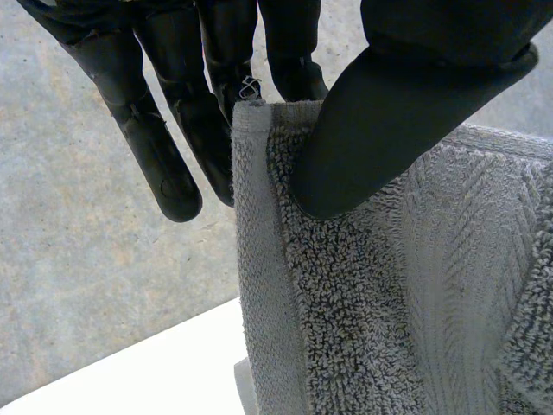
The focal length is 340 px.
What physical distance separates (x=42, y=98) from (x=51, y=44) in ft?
0.284

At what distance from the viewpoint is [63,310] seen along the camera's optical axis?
532 millimetres

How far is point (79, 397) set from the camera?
44.1 centimetres

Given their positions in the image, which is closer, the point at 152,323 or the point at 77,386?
the point at 77,386

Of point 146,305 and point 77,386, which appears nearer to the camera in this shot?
point 77,386

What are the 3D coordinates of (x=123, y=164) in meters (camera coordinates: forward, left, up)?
(0.566, 0.258, 0.077)

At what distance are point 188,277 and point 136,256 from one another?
0.318ft

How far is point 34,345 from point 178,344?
0.228m

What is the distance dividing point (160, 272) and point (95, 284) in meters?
0.101

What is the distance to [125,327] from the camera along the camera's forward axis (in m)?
0.564

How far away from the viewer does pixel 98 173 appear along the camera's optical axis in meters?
0.552

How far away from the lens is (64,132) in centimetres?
53.5

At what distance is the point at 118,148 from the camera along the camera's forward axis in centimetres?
56.3

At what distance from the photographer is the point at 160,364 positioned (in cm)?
45.9

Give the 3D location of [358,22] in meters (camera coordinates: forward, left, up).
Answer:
(0.735, -0.176, 0.411)

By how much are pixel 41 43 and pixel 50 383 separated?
20.75 inches

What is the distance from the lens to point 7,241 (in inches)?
19.97

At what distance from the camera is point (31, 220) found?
51.9 cm

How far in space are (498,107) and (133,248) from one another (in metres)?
0.947

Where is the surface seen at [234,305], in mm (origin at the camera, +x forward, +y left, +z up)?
(593, 75, -167)
